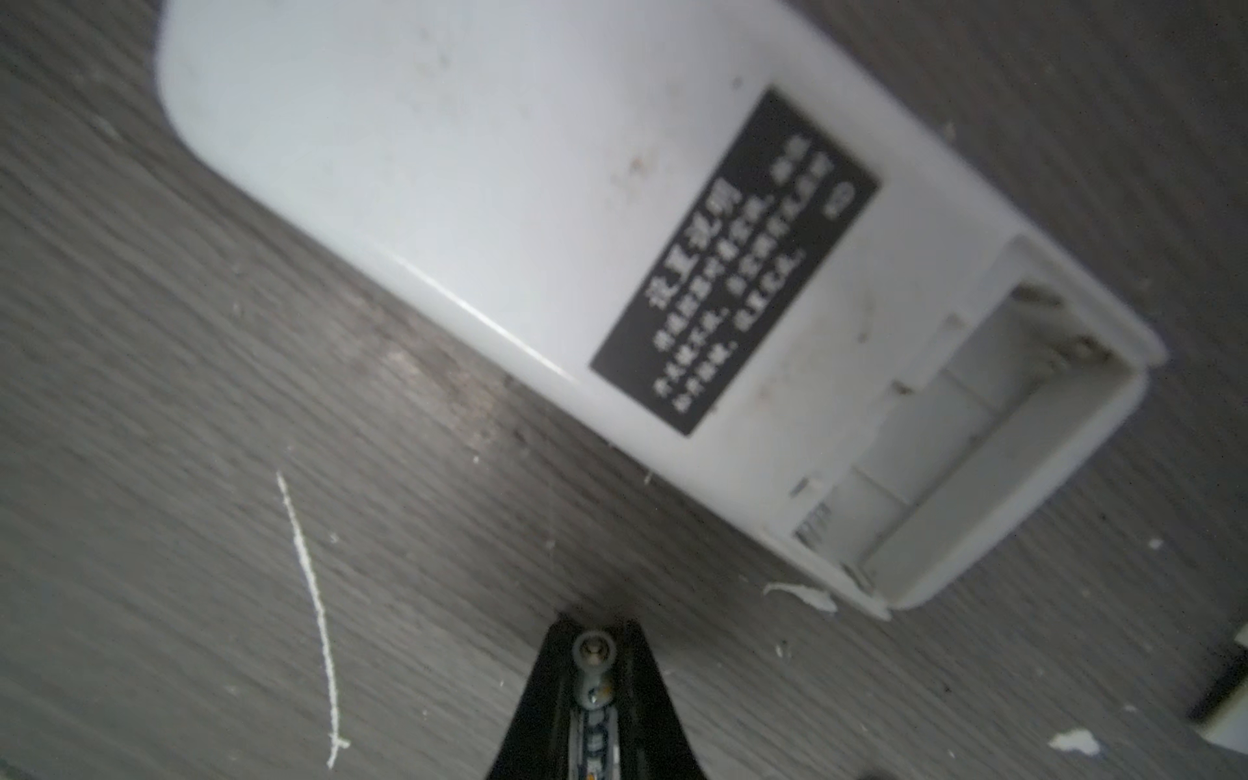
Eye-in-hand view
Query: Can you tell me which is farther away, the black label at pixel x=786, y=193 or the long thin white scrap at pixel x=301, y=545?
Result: The long thin white scrap.
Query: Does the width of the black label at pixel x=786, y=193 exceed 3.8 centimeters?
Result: nope
